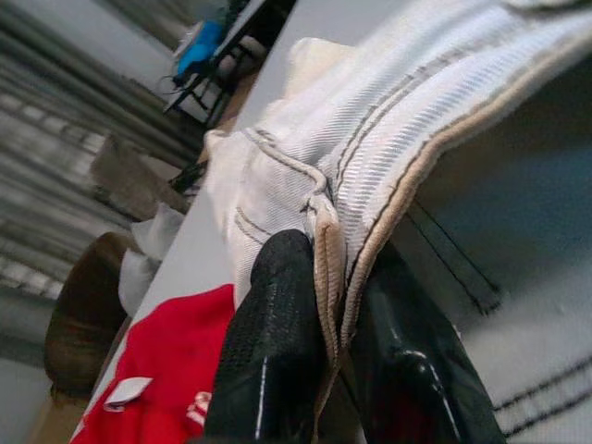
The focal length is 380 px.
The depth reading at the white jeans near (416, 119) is 6.9 cm.
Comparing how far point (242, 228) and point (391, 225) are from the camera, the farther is point (242, 228).
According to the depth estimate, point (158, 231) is 104.4 cm from the camera.
